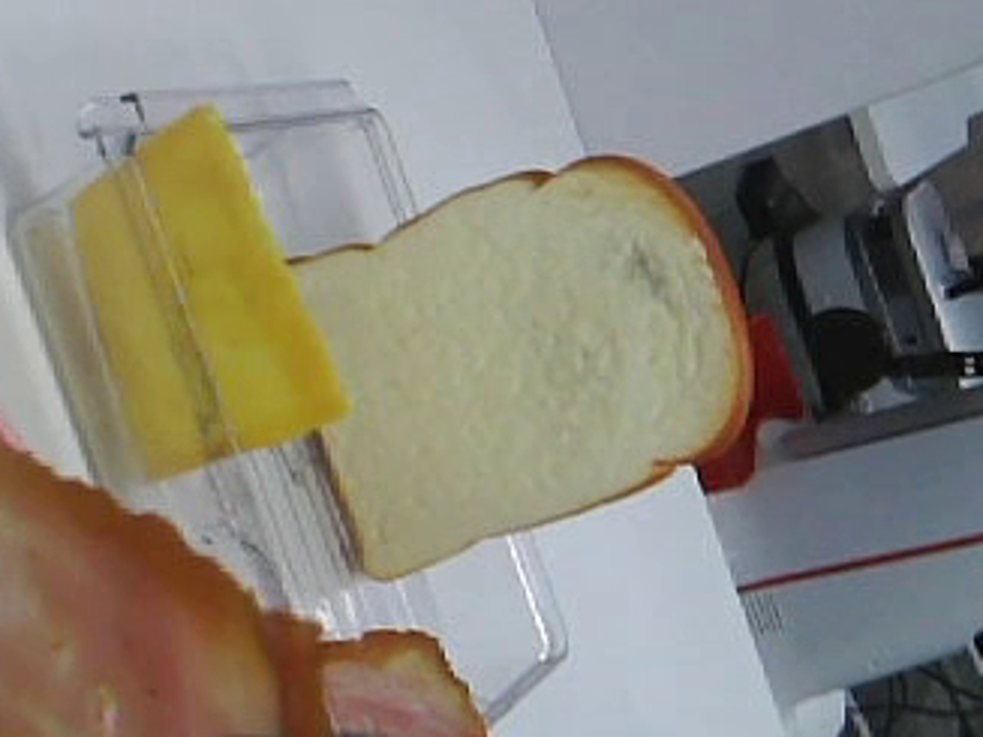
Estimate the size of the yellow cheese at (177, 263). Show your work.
True size ≈ 7.6 cm
Opposite edges: (135, 157), (251, 447)
Apparent size = √((251 - 135)² + (447 - 157)²) = 312 px
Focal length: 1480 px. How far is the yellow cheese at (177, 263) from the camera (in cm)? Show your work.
Depth = focal length × true size / apparent size = 1480 × 7.6 / 312 = 36.1 cm
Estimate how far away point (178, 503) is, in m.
0.385
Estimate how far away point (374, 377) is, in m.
0.459
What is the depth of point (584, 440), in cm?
43.4
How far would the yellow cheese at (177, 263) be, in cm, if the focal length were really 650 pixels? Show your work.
Depth = focal length × true size / apparent size = 650 × 7.6 / 312 = 15.8 cm
